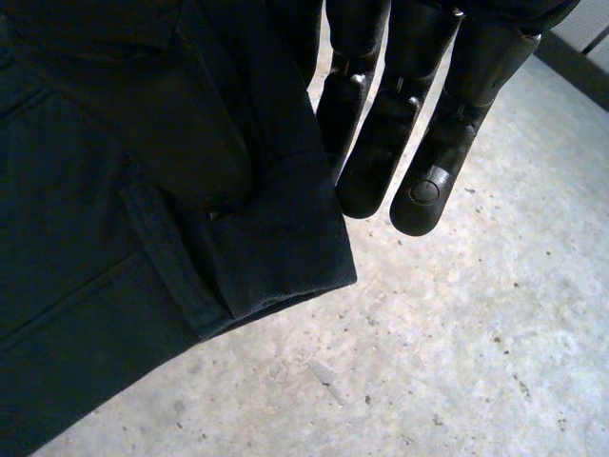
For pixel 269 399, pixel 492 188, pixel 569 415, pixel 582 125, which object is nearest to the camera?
pixel 269 399

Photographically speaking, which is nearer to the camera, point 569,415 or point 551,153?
point 569,415

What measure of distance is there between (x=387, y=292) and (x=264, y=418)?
273mm

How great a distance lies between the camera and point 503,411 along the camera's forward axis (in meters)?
0.57

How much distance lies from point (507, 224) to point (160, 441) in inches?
28.82

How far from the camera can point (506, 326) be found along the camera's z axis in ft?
2.13

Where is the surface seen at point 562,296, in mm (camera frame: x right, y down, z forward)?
(508, 138, 720)

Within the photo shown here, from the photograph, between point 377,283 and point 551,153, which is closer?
point 377,283

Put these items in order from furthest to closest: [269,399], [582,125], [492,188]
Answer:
[582,125] → [492,188] → [269,399]

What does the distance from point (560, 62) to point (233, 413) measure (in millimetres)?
1335

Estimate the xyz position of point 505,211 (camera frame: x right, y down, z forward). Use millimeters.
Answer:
(435, -29, 792)

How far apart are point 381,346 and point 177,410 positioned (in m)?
0.30

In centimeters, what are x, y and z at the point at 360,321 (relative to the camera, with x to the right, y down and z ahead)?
(9.1, 14.9, 58.1)

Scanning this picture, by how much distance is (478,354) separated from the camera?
608 mm

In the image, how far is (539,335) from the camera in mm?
659

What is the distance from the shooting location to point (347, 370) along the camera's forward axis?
0.54 meters

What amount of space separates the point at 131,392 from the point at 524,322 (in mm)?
643

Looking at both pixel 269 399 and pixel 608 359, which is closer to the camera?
pixel 269 399

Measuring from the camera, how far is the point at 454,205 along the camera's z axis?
0.76 metres

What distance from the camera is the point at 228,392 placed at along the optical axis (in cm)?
48.3

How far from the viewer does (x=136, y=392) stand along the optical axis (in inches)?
17.92

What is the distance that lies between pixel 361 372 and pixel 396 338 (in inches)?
3.25

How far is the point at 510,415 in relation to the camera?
571 millimetres
